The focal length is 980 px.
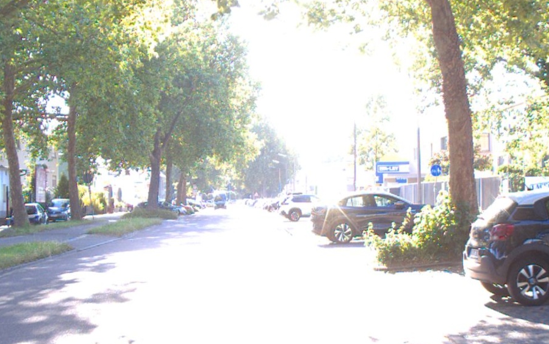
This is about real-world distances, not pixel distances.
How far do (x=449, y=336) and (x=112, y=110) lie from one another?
45.0 m

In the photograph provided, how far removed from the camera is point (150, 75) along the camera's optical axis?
5774 cm

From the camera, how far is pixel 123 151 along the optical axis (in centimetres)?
6381

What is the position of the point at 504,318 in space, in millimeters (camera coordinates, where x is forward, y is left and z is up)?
(11677, -2724, -1659)

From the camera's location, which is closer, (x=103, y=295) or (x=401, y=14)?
(x=103, y=295)

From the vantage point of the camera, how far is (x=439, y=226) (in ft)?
66.7

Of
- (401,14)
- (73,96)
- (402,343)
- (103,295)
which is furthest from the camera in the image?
(73,96)

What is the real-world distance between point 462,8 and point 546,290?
10.8 meters

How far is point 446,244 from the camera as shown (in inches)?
795

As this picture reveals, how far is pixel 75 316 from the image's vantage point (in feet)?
40.3

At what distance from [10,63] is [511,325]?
32222mm

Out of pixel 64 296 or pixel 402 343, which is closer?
pixel 402 343

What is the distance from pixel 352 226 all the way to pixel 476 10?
39.0 ft

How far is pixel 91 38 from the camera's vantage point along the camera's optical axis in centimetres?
4052

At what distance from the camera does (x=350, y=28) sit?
83.0ft

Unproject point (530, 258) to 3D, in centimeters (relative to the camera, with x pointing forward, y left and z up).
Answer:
(1314, -342, -110)

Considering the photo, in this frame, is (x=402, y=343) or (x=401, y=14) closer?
(x=402, y=343)

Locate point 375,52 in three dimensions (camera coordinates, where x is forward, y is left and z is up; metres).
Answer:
(25.70, -2.62, 2.95)

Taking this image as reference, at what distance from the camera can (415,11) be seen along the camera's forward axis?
84.4 feet

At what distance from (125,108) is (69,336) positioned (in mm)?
45249

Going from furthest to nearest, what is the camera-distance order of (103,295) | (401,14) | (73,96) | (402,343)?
(73,96), (401,14), (103,295), (402,343)

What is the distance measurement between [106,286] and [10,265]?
6.51 metres

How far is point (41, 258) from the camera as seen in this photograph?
25.6 meters
